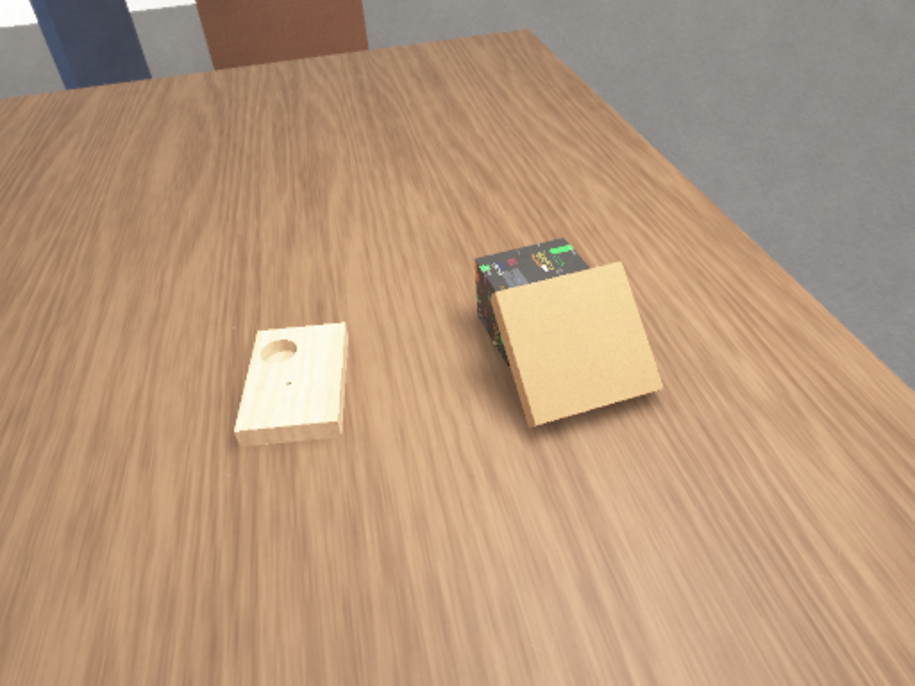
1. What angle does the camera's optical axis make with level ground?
39°
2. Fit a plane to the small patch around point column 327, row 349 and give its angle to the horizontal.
0°
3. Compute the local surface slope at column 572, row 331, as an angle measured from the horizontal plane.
41°
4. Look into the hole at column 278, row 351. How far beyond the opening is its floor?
0.5 inches
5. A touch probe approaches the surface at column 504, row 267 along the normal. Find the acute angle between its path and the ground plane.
90°
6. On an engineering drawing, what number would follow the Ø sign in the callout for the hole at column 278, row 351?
1.2 inches
